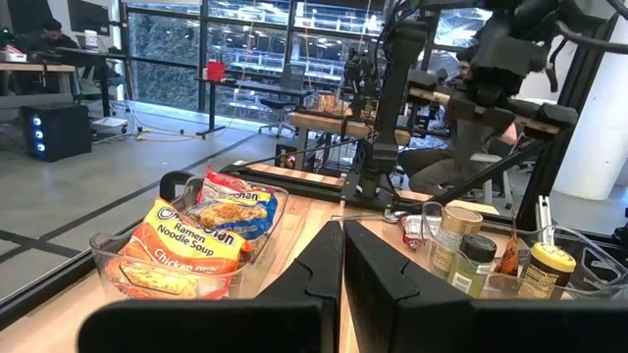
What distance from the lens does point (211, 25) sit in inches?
169.01

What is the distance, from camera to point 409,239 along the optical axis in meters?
0.600

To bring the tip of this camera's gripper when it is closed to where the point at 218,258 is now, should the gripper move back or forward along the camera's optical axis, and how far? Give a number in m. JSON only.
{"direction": "forward", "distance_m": 0.244}

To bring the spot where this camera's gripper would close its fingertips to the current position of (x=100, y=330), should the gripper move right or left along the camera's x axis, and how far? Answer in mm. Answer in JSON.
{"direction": "left", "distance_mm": 34}

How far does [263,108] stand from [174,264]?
14.403 feet

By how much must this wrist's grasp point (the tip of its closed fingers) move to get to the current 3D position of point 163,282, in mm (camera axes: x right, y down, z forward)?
(-169, 89, 220)

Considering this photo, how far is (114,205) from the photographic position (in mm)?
2296

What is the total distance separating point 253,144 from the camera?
4202 mm

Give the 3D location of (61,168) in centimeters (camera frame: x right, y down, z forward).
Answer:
(-226.5, -10.1, 279.5)

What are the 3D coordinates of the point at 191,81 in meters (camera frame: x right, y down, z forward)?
(-1.797, -1.414, 4.577)

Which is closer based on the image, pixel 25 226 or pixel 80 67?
pixel 25 226

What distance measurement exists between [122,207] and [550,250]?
8.305 ft

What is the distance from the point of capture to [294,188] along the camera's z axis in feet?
2.619

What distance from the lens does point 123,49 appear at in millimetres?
3718

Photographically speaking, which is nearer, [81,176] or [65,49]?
[81,176]

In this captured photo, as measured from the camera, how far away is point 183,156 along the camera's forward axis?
11.398ft

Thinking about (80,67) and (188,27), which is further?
(188,27)

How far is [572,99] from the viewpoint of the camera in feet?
2.087

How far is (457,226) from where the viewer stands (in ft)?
1.615

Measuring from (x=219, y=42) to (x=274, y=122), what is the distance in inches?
51.34

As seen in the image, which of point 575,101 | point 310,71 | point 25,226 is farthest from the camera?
point 310,71

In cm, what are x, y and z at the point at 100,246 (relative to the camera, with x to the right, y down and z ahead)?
(-23.8, 7.4, 34.8)

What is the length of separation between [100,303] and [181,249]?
5.42 inches

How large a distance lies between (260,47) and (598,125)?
4.055 meters

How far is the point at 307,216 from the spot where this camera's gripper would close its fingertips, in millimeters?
582

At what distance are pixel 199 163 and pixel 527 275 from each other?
3287mm

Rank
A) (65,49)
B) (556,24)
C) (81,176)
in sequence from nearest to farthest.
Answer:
(556,24) < (81,176) < (65,49)
